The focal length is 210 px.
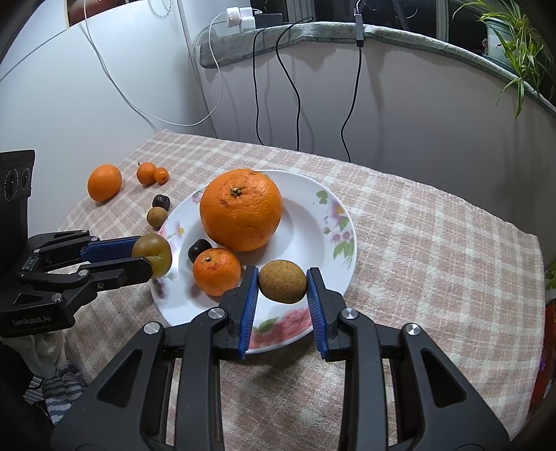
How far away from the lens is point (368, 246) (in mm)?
186

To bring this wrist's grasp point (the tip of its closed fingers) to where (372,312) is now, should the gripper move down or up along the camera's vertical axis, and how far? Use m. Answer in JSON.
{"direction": "down", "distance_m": 0.037}

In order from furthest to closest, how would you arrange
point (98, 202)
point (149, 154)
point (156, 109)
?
point (156, 109)
point (149, 154)
point (98, 202)

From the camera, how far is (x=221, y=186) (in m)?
0.166

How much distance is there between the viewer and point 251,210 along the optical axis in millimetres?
158

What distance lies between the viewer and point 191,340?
6.1 centimetres

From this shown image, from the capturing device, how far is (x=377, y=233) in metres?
0.194

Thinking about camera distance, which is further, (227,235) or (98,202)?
(98,202)

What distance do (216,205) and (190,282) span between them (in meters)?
0.072

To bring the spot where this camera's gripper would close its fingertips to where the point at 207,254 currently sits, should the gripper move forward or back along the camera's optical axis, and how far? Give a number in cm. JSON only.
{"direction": "forward", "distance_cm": 2.8}

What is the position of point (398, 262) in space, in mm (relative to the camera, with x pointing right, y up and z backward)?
(107, -39, -171)

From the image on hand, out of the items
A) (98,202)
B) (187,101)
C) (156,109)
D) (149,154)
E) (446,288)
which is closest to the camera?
(446,288)

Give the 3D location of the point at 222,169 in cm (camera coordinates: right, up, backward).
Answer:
(-8.2, 7.2, -29.5)

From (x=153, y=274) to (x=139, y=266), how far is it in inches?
0.60

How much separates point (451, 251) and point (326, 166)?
0.609 ft

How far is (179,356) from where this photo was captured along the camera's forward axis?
6.4cm

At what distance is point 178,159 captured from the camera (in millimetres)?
340

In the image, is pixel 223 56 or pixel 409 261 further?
pixel 223 56

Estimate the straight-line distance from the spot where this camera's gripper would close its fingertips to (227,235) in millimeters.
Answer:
58

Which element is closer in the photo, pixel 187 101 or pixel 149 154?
pixel 149 154

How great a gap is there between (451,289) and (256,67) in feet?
1.725

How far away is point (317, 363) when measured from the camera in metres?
0.126

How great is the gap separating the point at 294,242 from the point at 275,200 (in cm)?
4.6

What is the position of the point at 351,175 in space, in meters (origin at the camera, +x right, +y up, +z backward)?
(0.090, 0.055, -0.254)

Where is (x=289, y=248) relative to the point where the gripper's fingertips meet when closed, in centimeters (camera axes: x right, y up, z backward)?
(0.8, 1.0, -6.0)

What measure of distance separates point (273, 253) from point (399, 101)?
352 millimetres

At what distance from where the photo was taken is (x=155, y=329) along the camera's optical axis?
2.47 inches
